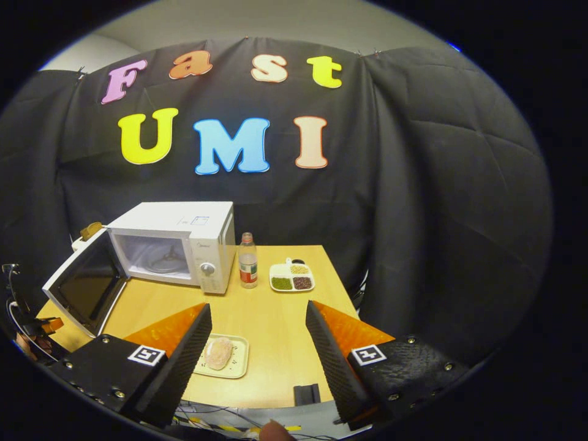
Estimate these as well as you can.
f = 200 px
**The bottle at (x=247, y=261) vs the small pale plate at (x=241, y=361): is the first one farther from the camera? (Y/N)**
Y

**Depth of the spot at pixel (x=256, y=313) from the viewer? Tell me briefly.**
Maybe 19.6 inches.

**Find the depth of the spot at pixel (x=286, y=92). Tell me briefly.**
Close to 27.8 inches.

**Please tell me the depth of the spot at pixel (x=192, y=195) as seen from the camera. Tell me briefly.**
Maybe 30.2 inches.

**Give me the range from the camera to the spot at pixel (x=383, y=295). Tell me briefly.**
Roughly 29.6 inches.

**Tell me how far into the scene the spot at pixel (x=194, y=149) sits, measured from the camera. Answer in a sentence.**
The camera is 27.6 inches from the spot at pixel (x=194, y=149).

